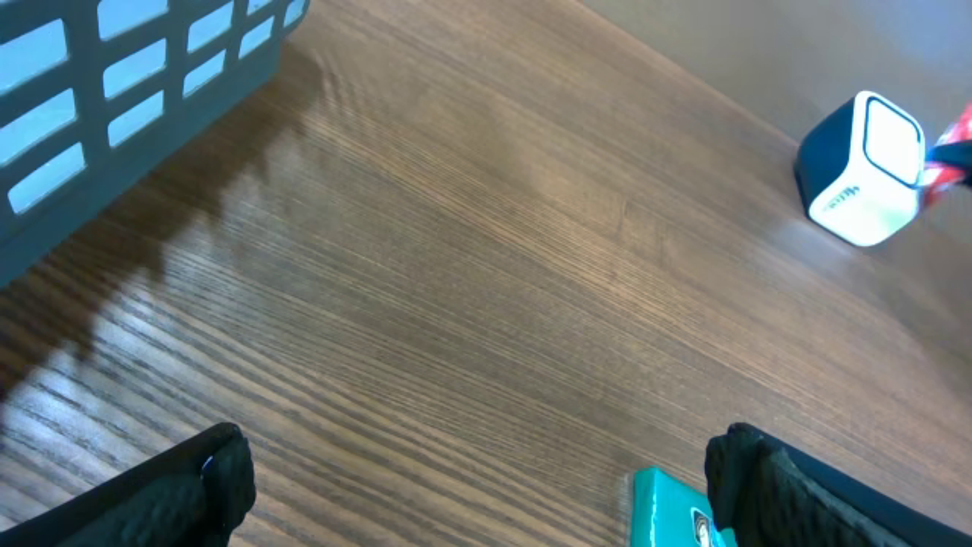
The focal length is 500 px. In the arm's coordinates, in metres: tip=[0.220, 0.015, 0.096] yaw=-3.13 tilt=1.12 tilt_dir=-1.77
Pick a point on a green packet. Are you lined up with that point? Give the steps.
Green packet: pixel (673, 523)
Where the gripper would land if lowered straight down: (361, 529)
Error right in the image ≈ 0.130 m
Error up in the image ≈ 0.008 m
Image right, in the arm's axes = (cos(yaw), sin(yaw)) = (cos(-3.13), sin(-3.13)) = (-1.000, -0.012)
Image up, in the arm's axes = (-sin(yaw), cos(yaw)) = (0.012, -1.000)
Move = error right · image right + error up · image up = 0.130 · (-1.000, -0.012) + 0.008 · (0.012, -1.000) = (-0.130, -0.010) m
Goal = tip + move = (0.220, 0.015) + (-0.130, -0.010) = (0.090, 0.005) m
Distance to move = √((-0.130)² + (-0.010)²) = 0.130 m
Lined up (within 0.02 m)? 0.130 ≥ 0.02, so no
